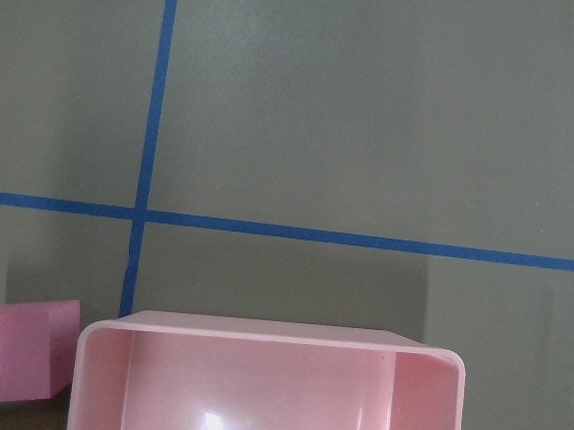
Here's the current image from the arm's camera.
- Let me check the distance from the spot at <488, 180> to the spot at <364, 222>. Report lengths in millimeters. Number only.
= 123
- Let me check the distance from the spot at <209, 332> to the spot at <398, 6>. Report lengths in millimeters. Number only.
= 332
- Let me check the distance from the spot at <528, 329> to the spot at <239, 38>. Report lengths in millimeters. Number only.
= 371
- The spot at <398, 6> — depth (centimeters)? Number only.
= 42.0
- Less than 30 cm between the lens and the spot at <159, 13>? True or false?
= false
